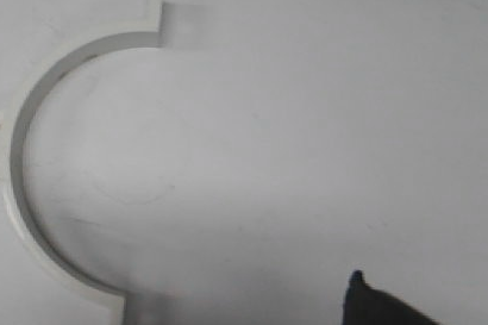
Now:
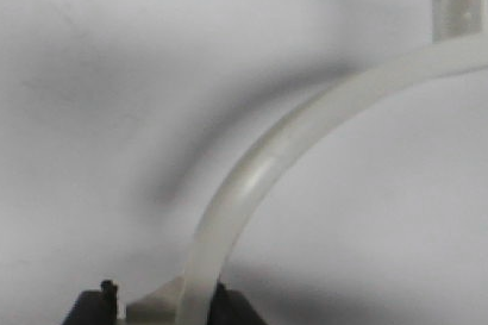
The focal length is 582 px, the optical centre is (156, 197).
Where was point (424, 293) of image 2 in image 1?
[311, 177]
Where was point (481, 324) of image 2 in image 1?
[355, 198]
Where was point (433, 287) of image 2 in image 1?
[317, 173]
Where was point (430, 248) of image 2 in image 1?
[311, 147]
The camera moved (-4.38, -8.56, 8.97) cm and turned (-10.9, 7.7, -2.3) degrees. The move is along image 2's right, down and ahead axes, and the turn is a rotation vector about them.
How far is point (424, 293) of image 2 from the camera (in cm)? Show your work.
Same point in image 1: (311, 177)
Lens distortion: small
Corrected for the turn = (311, 177) rotated by (10.9, -7.7, 2.3) degrees = (235, 71)
Disparity in y = 71 − 293 = -222 px
Pixels from centre = 71 − 197 = -126 px
Depth = (focal length × move down − pixels from centre × move ahead) / disparity = (582 × (-8.56) − (-126) × 8.97) / (-222) = (-4981.92 − (-1130.22)) / (-222) = -3851.7 / (-222) = 17.3 cm
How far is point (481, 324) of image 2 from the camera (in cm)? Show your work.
Same point in image 1: (355, 198)
Lens distortion: small
Corrected for the turn = (355, 198) rotated by (10.9, -7.7, 2.3) degrees = (275, 94)
Disparity in y = 94 − 324 = -230 px
Pixels from centre = 94 − 197 = -103 px
Depth = (focal length × move down − pixels from centre × move ahead) / disparity = (582 × (-8.56) − (-103) × 8.97) / (-230) = (-4981.92 − (-923.91)) / (-230) = -4058.01 / (-230) = 17.6 cm
